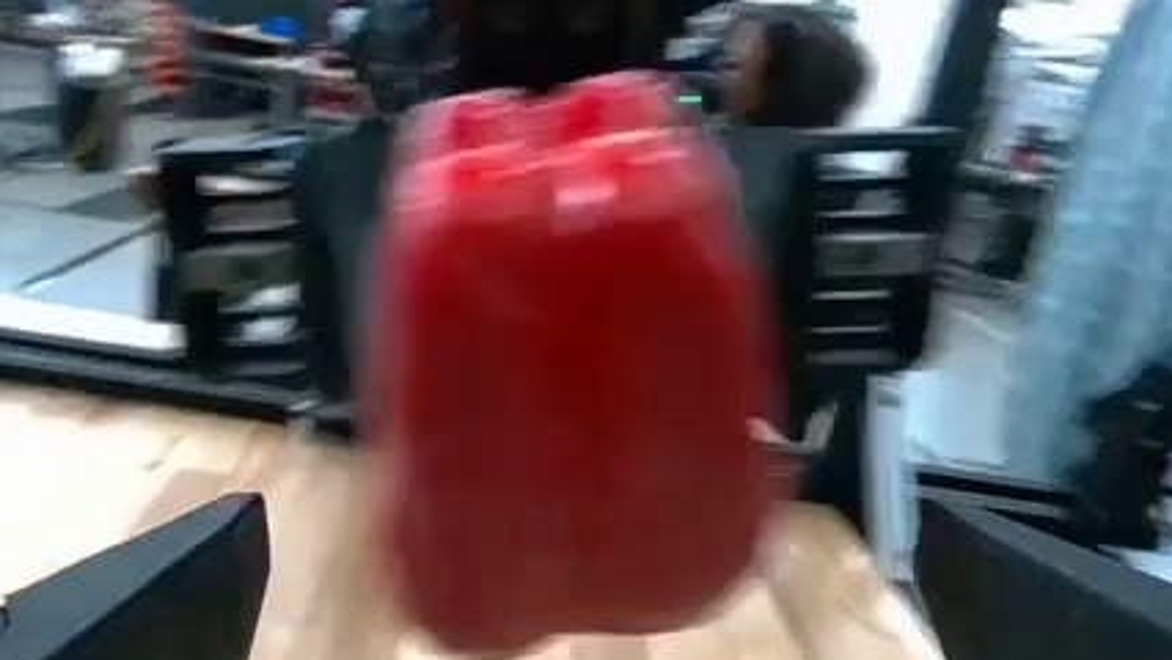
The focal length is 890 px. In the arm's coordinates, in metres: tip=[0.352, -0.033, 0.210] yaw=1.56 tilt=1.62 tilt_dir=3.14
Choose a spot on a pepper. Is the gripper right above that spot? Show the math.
Pepper: pixel (581, 356)
Where the gripper would land: (613, 541)
Offset right in the picture ≈ -0.008 m
Offset up in the picture ≈ 0.003 m
Picture right, in the arm's axes = (cos(yaw), sin(yaw)) = (cos(1.56), sin(1.56)) = (0.011, 1.000)
Picture up, in the arm's axes = (-sin(yaw), cos(yaw)) = (-1.000, 0.011)
Move = offset right × picture right + offset up × picture up = -0.008 × (0.011, 1.000) + 0.003 × (-1.000, 0.011) = (-0.003, -0.008) m
Target = tip + move = (0.352, -0.033) + (-0.003, -0.008) = (0.349, -0.041) m
Length of the move = √((-0.003)² + (-0.008)²) = 0.009 m
Lined up (within 0.02 m)? 0.009 < 0.02, so yes
